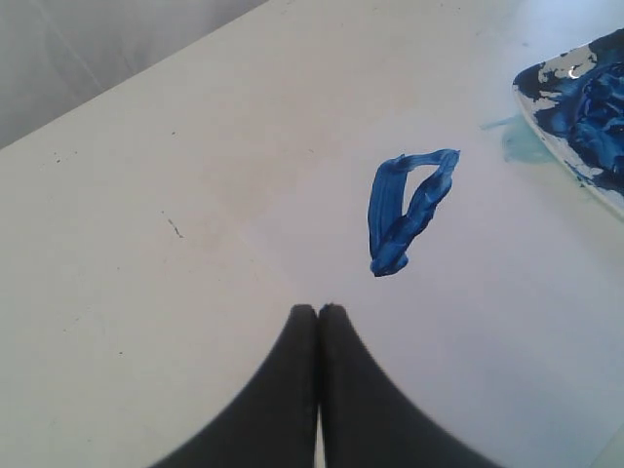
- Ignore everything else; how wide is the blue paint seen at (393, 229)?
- 2.2 inches
